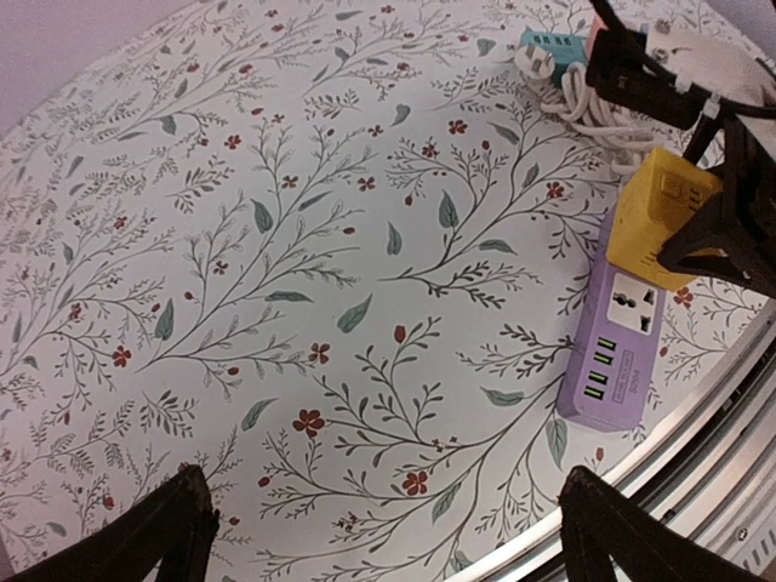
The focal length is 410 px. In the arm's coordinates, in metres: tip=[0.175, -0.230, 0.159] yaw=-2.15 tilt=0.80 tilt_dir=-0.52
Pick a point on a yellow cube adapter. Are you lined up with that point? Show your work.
Yellow cube adapter: at (669, 188)
Where the gripper would land if lowered vertically: (401, 461)
Gap right in the picture ≈ 0.155 m
Gap up in the picture ≈ 0.134 m
Picture right, in the arm's axes = (cos(yaw), sin(yaw)) = (cos(-2.15), sin(-2.15)) = (-0.547, -0.837)
Picture up, in the arm's axes = (-sin(yaw), cos(yaw)) = (0.837, -0.547)
Move = gap right · picture right + gap up · picture up = 0.155 · (-0.547, -0.837) + 0.134 · (0.837, -0.547) = (0.027, -0.203) m
Goal = tip + move = (0.175, -0.230) + (0.027, -0.203) = (0.202, -0.433) m
Length of the move = √(0.027² + (-0.203)²) = 0.205 m
Lined up (within 0.02 m)? 0.205 ≥ 0.02, so no
